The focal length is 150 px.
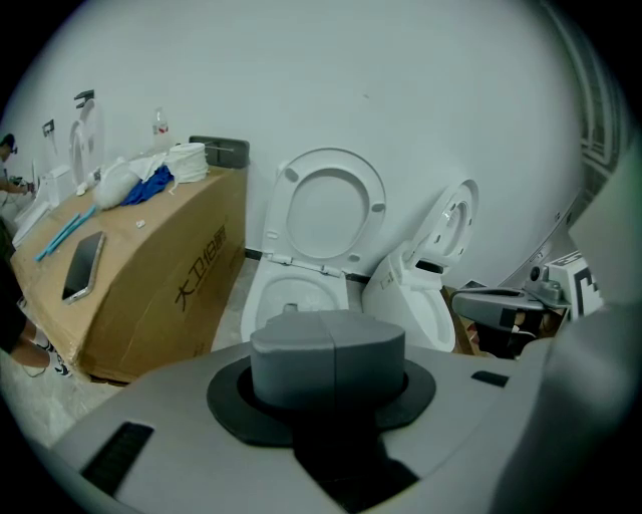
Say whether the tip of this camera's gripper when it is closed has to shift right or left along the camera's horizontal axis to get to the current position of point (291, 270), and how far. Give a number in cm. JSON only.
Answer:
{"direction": "left", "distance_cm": 12.1}

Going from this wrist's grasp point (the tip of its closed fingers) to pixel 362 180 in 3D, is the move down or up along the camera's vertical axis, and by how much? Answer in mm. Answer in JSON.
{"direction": "up", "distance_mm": 271}

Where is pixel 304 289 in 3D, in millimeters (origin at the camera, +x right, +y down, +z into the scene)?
(-70, 128, 631)

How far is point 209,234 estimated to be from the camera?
42.5 cm

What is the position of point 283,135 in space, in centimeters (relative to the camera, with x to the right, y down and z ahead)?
(-15.2, -50.4, 50.3)

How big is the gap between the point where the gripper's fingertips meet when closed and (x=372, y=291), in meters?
0.897

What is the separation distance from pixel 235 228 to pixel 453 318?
71.38 inches

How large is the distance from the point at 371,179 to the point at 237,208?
567 millimetres

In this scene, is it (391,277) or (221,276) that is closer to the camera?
(221,276)

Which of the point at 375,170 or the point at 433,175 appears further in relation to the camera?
the point at 433,175

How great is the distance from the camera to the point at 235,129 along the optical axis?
459 mm

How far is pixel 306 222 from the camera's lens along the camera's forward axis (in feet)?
1.534

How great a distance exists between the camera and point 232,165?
45.5cm

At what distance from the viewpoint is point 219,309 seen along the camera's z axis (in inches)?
25.13

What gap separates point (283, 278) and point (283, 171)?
374 mm

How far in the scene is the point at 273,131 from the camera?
488 mm

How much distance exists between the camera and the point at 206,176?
0.373 metres

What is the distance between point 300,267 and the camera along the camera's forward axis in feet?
1.931

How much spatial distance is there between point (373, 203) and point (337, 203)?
107 mm

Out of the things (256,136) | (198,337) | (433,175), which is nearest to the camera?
(198,337)

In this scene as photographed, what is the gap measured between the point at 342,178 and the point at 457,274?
151.4 cm

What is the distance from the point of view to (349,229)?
1.596 ft

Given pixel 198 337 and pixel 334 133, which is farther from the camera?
pixel 334 133

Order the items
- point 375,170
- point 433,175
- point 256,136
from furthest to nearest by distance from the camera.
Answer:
point 433,175 > point 256,136 > point 375,170

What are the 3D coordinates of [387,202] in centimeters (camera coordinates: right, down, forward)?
(34.4, -29.5, 71.7)

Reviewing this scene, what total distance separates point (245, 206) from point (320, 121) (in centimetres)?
52.7

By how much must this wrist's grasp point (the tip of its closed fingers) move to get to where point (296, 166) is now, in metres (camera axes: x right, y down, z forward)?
(-0.072, -0.296, 0.244)
